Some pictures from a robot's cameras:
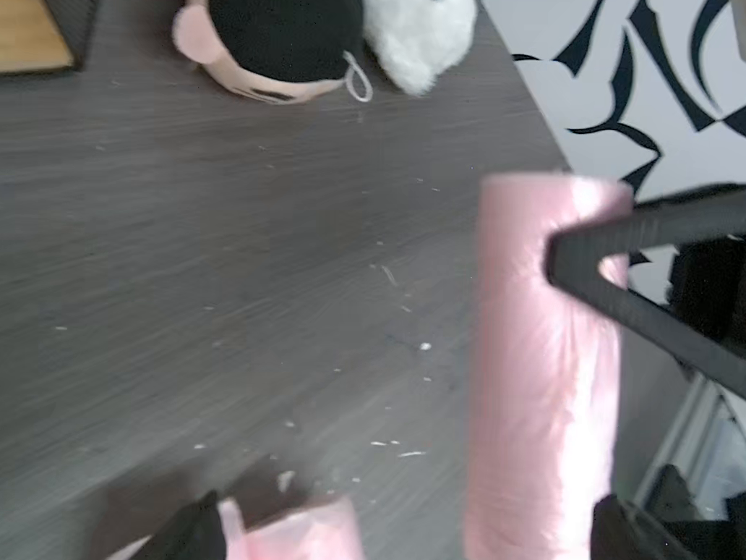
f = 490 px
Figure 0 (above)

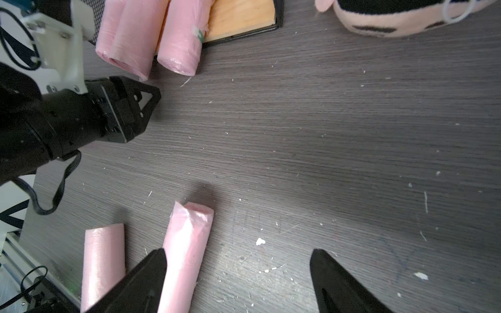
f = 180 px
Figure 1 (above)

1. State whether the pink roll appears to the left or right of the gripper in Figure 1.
left
